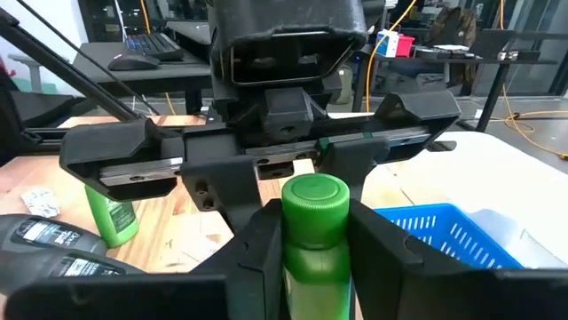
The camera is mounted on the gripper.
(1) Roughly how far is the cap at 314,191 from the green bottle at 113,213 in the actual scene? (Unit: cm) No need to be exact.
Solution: 28cm
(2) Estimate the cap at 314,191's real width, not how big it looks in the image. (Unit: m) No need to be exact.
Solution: 0.02m
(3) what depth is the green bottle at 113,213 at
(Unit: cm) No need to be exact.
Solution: 29cm
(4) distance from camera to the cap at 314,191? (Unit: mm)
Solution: 94mm
